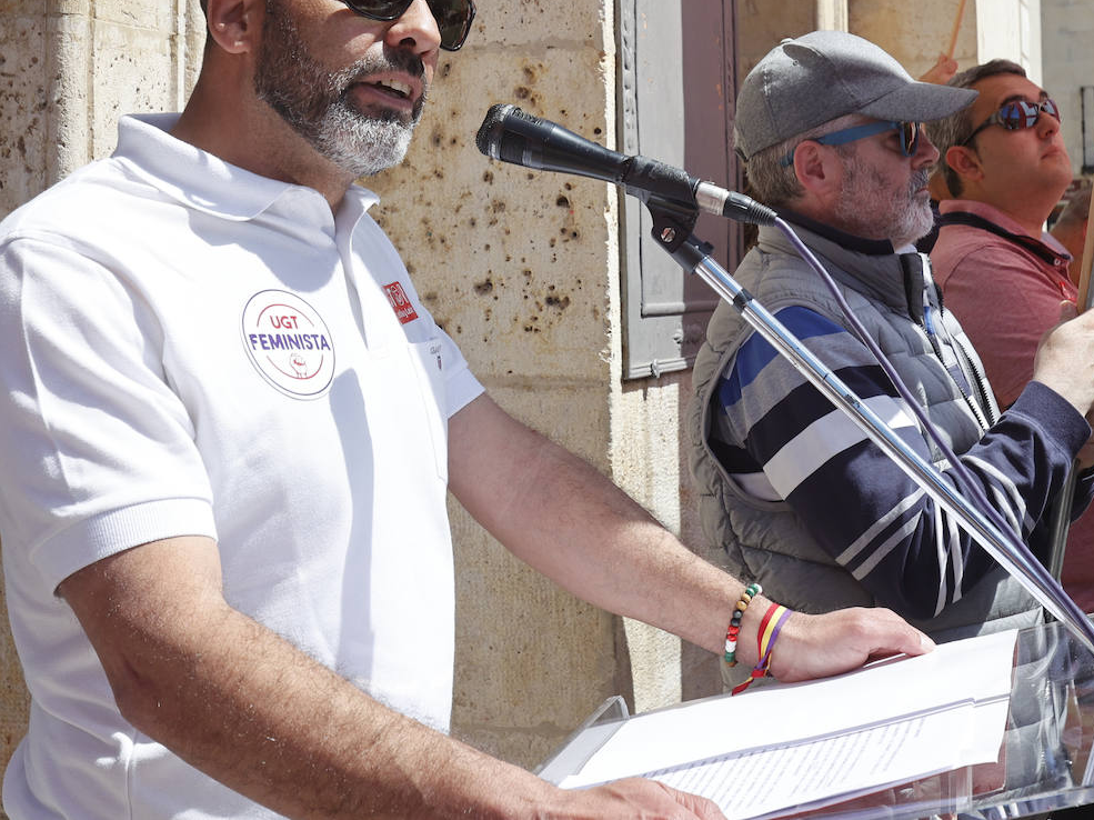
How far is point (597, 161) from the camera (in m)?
1.686
